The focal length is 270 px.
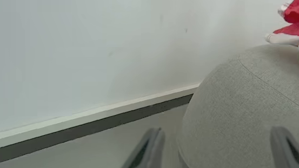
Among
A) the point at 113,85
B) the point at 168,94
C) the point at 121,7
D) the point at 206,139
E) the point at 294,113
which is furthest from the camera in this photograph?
the point at 168,94

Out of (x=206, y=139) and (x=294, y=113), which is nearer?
(x=294, y=113)

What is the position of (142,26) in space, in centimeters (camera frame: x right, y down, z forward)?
(-1.1, -11.9, 58.2)

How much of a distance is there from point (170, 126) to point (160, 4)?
32.8 centimetres

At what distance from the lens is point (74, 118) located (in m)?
0.60

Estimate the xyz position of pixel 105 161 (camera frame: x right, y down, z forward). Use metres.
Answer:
(-0.097, 0.174, 0.611)

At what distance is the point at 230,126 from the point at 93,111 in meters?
0.34

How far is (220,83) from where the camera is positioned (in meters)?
0.43

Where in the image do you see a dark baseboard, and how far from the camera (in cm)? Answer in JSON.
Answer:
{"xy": [27, 147], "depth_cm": 57.4}

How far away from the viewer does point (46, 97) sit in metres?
0.55

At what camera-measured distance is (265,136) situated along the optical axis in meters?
0.35

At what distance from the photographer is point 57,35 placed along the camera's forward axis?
492 mm

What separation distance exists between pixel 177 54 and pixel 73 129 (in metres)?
0.31

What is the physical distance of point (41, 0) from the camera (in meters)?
0.45

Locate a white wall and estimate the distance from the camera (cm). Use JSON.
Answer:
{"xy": [27, 17], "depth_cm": 45.0}

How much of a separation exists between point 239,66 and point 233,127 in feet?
0.33

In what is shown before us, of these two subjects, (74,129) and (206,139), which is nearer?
(206,139)

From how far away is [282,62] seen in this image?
0.40m

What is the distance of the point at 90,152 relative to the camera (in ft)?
2.04
